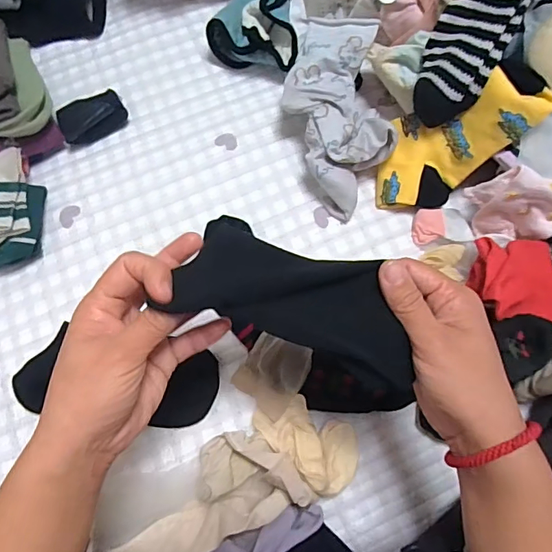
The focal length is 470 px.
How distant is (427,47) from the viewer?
0.464 m

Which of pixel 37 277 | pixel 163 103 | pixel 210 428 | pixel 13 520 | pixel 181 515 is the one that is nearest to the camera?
pixel 13 520

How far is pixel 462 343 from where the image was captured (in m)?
0.265

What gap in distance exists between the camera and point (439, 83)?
0.440 m

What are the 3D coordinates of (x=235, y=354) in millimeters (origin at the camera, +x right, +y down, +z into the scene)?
(-39, 77, 454)

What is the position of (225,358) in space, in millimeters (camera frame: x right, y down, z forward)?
(-49, 80, 453)

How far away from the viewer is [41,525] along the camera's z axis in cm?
25.7

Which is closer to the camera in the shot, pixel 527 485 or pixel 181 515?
pixel 527 485

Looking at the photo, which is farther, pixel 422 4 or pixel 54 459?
pixel 422 4

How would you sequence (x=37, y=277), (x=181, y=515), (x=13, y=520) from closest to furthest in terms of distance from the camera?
(x=13, y=520) < (x=181, y=515) < (x=37, y=277)

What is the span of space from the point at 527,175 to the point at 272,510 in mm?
358

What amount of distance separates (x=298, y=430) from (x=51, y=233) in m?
0.330

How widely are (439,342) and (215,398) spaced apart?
245 millimetres

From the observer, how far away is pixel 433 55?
0.460 m

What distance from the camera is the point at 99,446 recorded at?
0.880ft

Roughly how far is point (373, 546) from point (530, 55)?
1.541ft

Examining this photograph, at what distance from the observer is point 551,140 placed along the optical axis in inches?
16.95

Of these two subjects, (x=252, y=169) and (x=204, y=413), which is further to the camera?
(x=252, y=169)

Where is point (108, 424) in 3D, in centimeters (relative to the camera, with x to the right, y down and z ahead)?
(-9.5, 8.4, 26.5)

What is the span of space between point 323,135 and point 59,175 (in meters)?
0.299

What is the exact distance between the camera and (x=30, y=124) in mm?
494

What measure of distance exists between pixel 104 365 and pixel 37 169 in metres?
0.366

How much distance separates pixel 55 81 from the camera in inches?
22.54
